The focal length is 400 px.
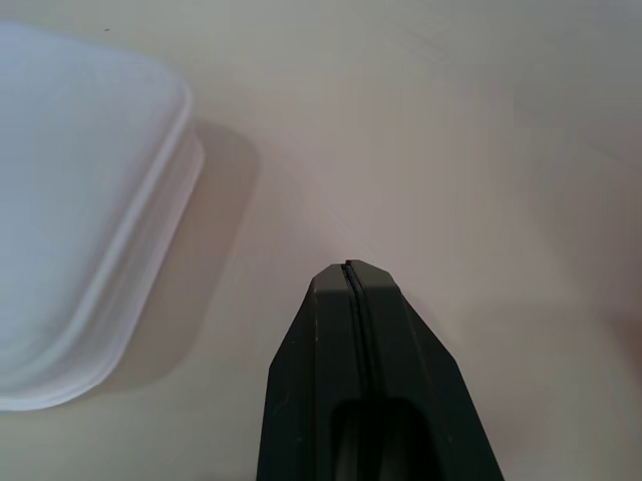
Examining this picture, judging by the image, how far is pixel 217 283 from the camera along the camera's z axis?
5.02 inches

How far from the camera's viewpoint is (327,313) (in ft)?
0.224

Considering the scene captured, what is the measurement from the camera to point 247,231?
0.140 m

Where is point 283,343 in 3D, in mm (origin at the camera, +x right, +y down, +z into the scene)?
(-6, 18, 70)

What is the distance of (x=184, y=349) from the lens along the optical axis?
0.115 m

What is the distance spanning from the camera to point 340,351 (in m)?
0.062

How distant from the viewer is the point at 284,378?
63 mm

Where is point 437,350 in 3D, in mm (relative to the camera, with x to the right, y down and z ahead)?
(20, 18, 66)

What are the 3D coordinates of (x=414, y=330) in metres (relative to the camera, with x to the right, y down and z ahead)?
(0.017, 0.016, 0.068)

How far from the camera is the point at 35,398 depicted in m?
0.100

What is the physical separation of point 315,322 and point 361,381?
0.043ft

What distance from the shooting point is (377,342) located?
62mm

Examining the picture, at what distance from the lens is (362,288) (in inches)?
2.92

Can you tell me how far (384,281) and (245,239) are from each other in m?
0.072
